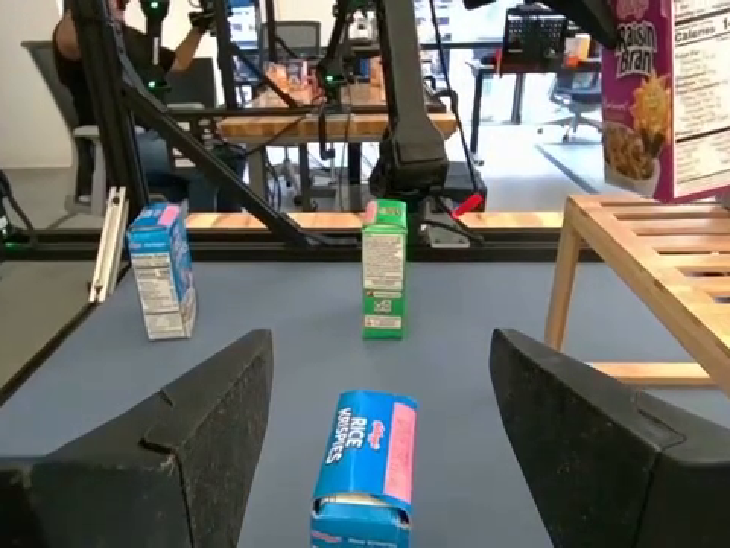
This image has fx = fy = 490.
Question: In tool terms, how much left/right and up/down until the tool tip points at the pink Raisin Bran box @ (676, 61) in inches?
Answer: 6.2 inches to the right, 2.7 inches up

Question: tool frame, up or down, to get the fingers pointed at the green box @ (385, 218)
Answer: down

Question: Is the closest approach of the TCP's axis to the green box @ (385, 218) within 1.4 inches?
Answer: no

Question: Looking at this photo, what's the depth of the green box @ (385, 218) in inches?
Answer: 18.1 inches

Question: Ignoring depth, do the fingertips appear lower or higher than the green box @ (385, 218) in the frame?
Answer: lower

